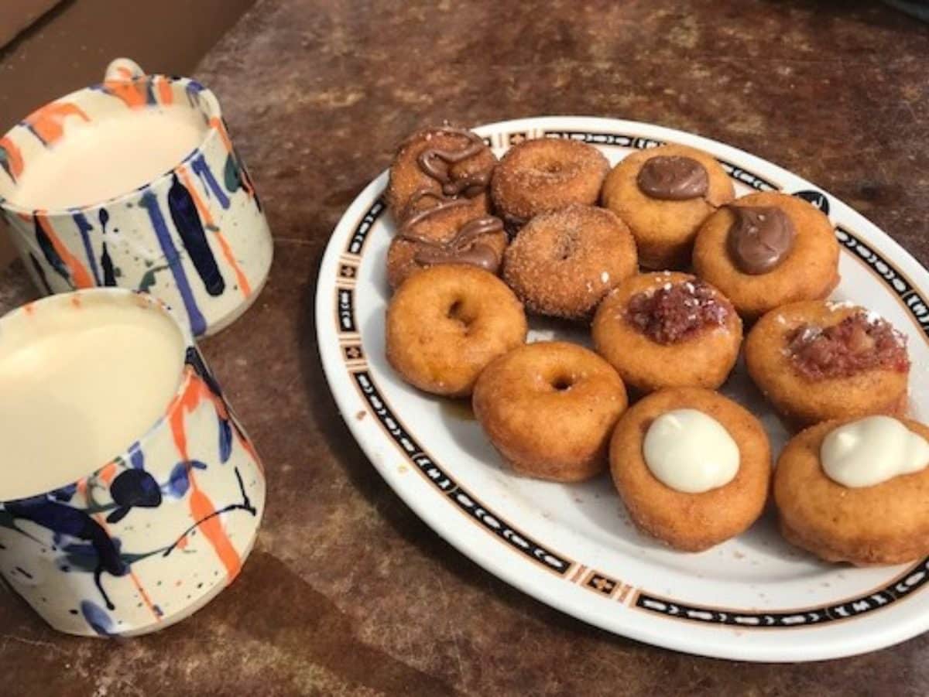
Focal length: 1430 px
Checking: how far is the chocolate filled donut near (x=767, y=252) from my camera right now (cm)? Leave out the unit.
52.4

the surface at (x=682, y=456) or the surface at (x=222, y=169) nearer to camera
surface at (x=682, y=456)

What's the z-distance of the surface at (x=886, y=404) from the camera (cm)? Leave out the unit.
49.0

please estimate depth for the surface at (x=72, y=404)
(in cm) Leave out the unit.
47.2

